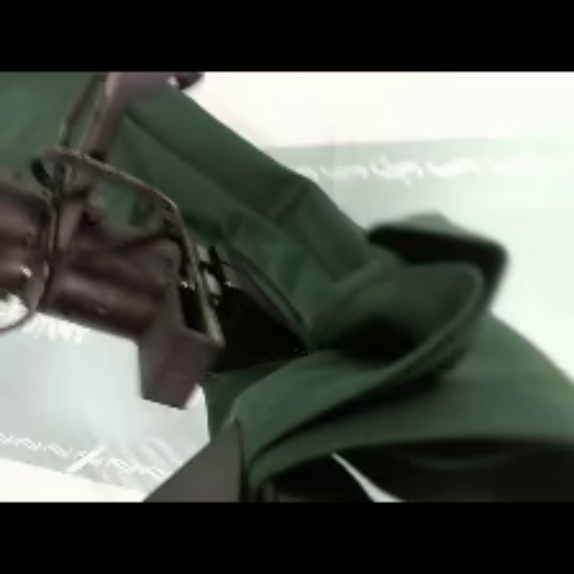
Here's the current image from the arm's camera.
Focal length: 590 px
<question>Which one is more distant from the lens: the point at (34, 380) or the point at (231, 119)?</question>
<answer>The point at (34, 380)</answer>
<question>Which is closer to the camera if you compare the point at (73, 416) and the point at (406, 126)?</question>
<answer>The point at (406, 126)</answer>
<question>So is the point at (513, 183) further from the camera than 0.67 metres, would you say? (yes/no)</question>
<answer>No</answer>
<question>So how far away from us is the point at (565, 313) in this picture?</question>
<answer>0.352 metres</answer>
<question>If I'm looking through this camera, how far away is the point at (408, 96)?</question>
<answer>0.382 metres</answer>
